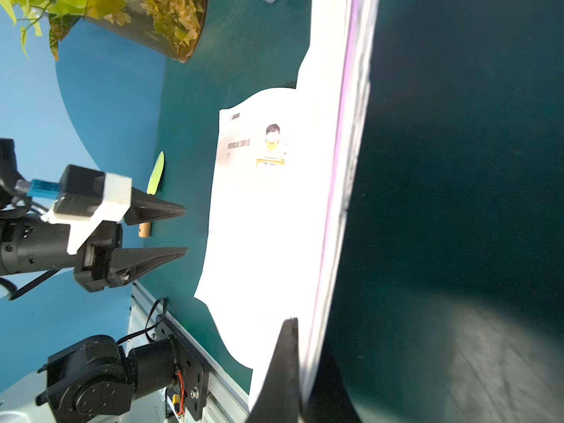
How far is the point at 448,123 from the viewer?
0.15 meters

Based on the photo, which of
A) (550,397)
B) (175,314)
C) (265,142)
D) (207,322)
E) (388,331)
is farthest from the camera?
(175,314)

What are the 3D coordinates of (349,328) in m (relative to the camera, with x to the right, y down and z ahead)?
(0.055, 0.087, 0.191)

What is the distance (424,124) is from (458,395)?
0.530 feet

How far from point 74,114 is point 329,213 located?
691mm

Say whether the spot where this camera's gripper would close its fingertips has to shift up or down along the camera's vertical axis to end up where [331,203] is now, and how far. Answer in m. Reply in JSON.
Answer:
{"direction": "up", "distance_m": 0.050}

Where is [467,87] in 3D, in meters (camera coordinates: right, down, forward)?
(0.121, -0.075, 0.145)

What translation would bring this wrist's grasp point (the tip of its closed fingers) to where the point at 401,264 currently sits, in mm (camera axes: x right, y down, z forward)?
(75, -13, 70)

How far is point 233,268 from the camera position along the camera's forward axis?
0.31m

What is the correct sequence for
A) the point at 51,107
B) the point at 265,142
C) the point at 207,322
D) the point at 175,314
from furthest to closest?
the point at 51,107 → the point at 175,314 → the point at 207,322 → the point at 265,142

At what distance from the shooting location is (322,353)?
73 mm

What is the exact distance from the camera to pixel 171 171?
0.51 meters

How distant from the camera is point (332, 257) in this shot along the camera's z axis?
0.07 meters

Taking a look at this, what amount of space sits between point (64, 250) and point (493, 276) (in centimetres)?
36.0

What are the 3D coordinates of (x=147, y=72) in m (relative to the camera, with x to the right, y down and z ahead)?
(-0.343, -0.333, 0.616)

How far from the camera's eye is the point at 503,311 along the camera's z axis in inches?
4.96

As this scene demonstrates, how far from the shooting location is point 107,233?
0.26m

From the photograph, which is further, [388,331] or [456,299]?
[388,331]

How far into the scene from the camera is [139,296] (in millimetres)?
587

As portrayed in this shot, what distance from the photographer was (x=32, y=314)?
0.54 meters

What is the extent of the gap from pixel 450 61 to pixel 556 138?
77mm

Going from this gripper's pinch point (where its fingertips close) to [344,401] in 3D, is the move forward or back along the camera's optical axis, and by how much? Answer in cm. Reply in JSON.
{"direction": "back", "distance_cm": 3.7}

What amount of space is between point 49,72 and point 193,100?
31.8 cm

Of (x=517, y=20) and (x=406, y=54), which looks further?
(x=406, y=54)

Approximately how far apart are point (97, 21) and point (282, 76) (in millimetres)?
364

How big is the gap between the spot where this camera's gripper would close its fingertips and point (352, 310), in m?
0.11

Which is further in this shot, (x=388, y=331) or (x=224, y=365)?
(x=224, y=365)
